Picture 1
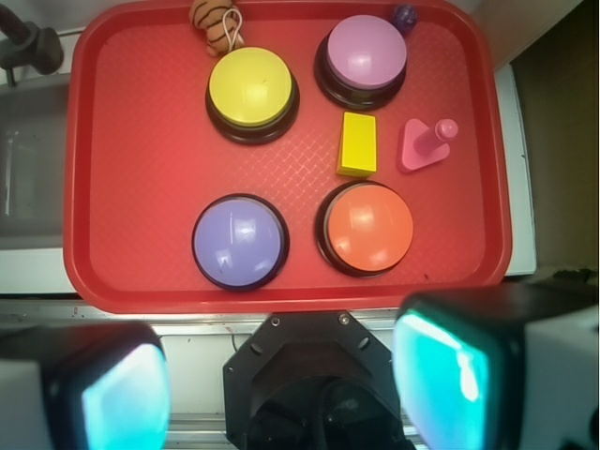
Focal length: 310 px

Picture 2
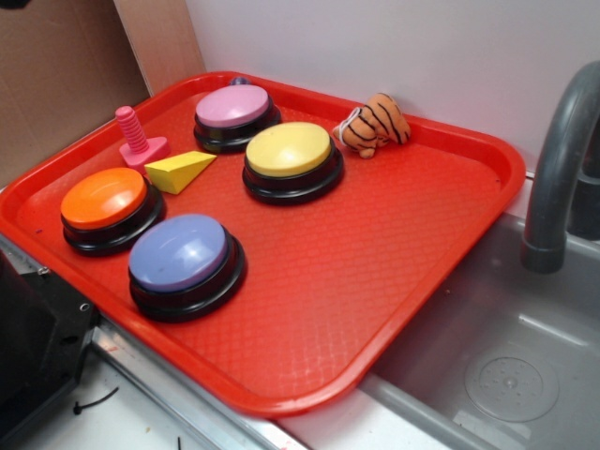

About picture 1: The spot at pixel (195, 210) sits 285 millimeters from the camera.
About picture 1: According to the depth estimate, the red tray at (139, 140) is 288 millimeters from the camera.
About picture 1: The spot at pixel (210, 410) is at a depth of 286 millimeters.
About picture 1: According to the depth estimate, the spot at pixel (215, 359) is 288 millimeters from the camera.
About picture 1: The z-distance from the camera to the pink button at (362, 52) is 263 millimeters.
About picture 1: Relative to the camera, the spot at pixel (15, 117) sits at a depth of 303 millimeters.
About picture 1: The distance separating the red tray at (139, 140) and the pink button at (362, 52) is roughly 218 millimeters.
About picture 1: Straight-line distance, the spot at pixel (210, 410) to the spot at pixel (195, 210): 189 millimeters.
